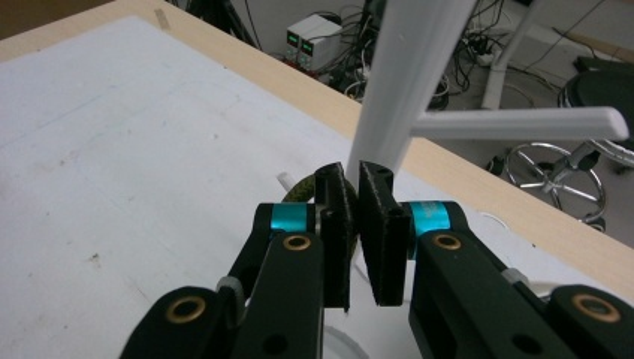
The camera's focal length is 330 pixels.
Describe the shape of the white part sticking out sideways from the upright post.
It is a long, straight rod with a rounded end.
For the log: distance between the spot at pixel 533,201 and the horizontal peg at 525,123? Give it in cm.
32.3
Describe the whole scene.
A black two-fingered gripper with blue parts reaches over a white-topped table with a light wood edge. A white post with a peg sticking out to the side stands in front of it. Beyond the table, there are tangled cables, a box with green displays and a wheeled stool on a grey floor.
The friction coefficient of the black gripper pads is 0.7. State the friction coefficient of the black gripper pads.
It is 0.7.
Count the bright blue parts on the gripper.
There are two bright blue parts on the gripper.
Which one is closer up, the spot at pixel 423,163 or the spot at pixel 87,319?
spot at pixel 87,319
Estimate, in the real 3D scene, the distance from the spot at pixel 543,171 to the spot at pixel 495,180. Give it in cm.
104.6
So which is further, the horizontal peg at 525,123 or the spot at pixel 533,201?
spot at pixel 533,201
